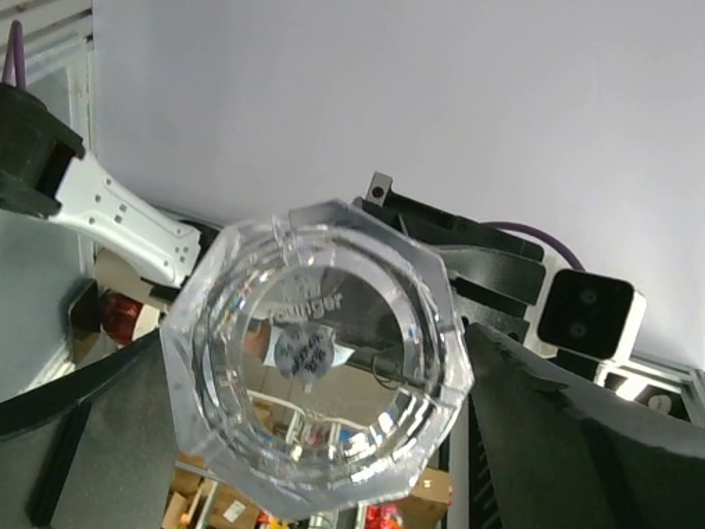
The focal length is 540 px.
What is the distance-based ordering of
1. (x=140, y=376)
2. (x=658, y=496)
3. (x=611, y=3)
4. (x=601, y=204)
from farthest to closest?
(x=601, y=204)
(x=611, y=3)
(x=140, y=376)
(x=658, y=496)

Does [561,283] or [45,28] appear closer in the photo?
[561,283]

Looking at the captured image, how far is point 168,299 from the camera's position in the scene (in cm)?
55.9

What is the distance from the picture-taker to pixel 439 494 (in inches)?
149.15

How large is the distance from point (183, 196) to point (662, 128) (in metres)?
0.607

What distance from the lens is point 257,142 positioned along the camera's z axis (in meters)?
0.691

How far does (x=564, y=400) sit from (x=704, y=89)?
60.6 cm

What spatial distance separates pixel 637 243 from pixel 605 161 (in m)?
0.128

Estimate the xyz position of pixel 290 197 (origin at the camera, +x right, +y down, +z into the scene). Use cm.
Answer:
(-8.4, -9.1, 73.6)

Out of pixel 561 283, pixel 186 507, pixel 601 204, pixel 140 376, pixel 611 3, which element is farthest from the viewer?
pixel 186 507

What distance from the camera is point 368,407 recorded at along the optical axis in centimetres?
12.0

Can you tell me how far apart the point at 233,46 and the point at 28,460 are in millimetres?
626

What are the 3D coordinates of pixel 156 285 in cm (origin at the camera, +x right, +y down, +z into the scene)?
(-20.3, 2.1, 55.3)

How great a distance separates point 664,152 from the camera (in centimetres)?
60.9

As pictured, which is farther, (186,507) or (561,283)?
(186,507)

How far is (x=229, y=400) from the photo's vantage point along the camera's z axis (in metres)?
0.121

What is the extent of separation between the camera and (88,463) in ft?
0.266

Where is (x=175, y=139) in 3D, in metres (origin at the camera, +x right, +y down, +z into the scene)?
(-0.235, -0.166, 0.710)

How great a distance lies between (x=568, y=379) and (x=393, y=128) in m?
0.577

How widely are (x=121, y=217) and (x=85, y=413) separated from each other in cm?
39.7

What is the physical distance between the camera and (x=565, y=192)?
66.0cm

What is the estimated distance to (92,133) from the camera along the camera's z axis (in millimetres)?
712

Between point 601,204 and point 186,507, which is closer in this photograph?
point 601,204
